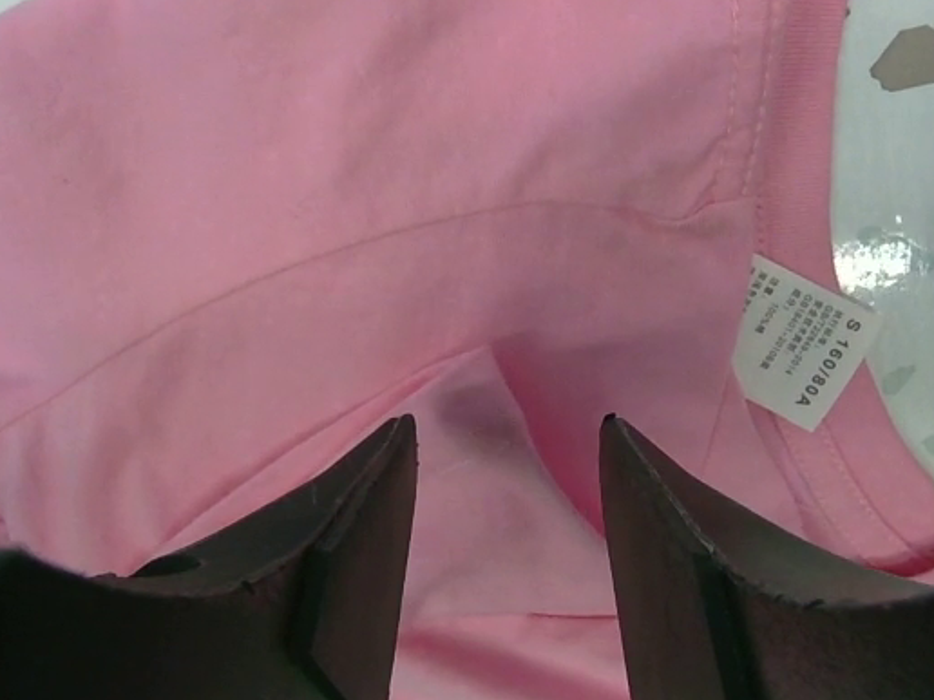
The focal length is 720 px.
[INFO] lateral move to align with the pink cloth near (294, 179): 4.9 cm to the left
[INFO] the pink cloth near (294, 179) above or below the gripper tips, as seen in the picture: above
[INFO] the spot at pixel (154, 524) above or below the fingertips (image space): below
